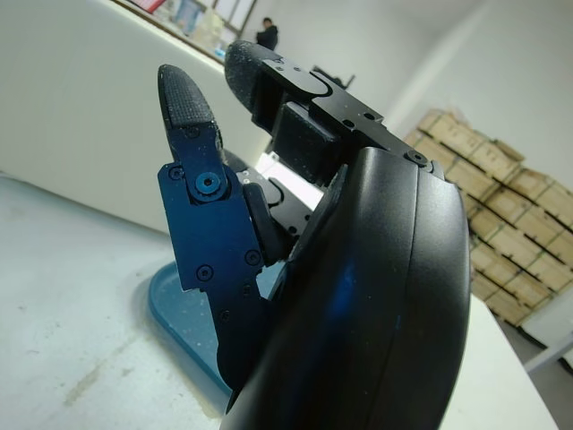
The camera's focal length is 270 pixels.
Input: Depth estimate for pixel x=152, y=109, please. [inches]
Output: 9.1 in.
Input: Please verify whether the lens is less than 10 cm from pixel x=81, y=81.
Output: no
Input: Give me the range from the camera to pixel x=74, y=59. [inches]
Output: Maybe 7.9 in.
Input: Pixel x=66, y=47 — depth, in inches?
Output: It's about 7.7 in away.
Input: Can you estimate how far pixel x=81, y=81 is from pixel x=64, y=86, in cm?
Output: Just about 1.4 cm.
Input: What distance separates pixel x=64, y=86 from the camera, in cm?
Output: I'd estimate 21.0 cm.
